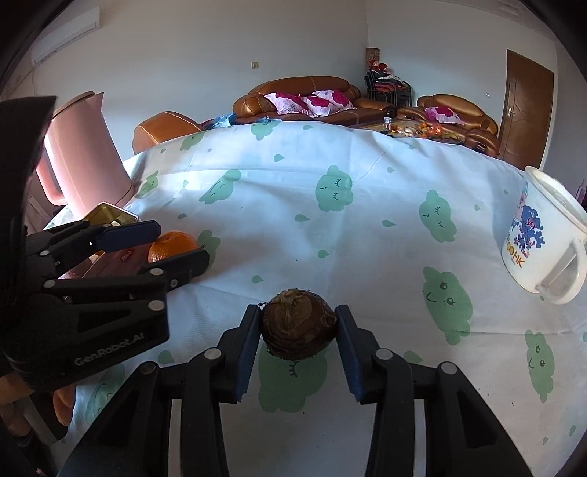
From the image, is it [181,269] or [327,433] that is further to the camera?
[181,269]

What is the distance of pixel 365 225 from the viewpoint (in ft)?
0.679

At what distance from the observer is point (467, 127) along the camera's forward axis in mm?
2041

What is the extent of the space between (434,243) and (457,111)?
357.9cm

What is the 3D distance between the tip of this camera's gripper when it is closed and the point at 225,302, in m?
0.061

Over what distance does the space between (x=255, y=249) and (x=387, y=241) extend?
11.8cm

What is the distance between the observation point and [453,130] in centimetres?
193.9

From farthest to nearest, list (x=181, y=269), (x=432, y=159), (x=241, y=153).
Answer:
1. (x=241, y=153)
2. (x=432, y=159)
3. (x=181, y=269)

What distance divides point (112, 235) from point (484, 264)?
31.7 cm

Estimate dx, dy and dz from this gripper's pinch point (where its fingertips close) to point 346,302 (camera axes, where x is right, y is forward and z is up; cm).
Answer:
(3.3, 2.1, 0.2)

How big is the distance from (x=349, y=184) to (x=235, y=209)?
0.440 feet

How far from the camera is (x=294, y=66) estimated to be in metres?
2.292

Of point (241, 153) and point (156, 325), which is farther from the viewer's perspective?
point (241, 153)

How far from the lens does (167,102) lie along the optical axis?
66.04 inches

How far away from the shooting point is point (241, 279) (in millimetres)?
174

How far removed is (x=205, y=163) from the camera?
299mm

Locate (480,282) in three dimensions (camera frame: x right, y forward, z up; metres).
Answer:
(0.161, 0.146, -0.026)

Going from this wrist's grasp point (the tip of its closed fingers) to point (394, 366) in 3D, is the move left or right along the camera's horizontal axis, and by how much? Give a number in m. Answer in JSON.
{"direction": "right", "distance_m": 0.033}

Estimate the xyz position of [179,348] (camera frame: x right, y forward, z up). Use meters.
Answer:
(-0.081, 0.133, -0.067)

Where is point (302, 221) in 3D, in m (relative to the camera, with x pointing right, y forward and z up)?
(0.005, 0.214, 0.030)

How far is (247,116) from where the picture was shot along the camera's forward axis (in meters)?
2.028

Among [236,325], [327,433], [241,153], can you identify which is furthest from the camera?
[241,153]

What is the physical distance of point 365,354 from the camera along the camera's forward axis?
7.4 cm

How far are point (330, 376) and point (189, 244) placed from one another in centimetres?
14.3

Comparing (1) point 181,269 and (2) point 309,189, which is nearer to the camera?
(1) point 181,269

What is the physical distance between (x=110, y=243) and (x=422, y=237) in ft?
0.868

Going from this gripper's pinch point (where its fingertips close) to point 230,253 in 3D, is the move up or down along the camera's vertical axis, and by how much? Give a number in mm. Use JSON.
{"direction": "up", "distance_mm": 36}
